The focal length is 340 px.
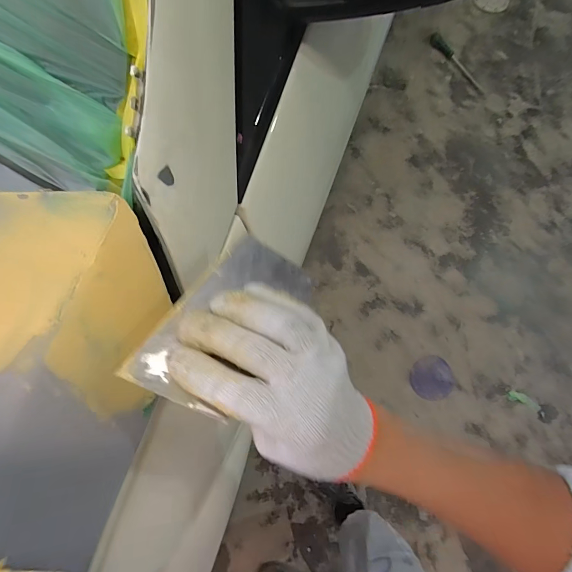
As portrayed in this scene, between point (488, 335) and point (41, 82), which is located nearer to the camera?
point (41, 82)

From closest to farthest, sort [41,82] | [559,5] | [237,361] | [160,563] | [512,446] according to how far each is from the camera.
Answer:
[237,361], [41,82], [160,563], [512,446], [559,5]

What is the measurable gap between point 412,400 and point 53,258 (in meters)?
1.12

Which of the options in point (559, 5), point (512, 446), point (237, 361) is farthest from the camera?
point (559, 5)

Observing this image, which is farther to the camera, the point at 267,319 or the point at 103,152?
the point at 103,152

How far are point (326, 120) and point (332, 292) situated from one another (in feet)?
2.46

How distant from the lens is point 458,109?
1.30 m

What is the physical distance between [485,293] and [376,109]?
0.78m

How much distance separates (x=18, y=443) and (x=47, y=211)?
0.508ft

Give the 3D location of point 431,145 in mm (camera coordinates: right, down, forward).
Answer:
(547, -528, 1275)

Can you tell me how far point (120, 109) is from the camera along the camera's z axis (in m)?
0.25

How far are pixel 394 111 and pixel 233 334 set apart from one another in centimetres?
133.1

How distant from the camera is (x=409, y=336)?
114.6cm

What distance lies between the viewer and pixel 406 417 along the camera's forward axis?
3.586 feet

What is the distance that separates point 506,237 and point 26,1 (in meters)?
1.38

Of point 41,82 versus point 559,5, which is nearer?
point 41,82

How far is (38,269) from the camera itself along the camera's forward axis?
0.751 ft

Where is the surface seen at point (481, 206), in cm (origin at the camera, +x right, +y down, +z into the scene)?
(71.4, -29.2, 123.7)

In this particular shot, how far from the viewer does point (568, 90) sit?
1307 mm

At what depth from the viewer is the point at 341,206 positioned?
3.962 feet

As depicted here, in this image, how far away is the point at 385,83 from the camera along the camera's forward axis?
1285 mm

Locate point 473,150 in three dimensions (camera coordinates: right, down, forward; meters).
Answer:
(0.708, -0.512, 1.274)

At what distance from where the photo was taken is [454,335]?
3.776ft
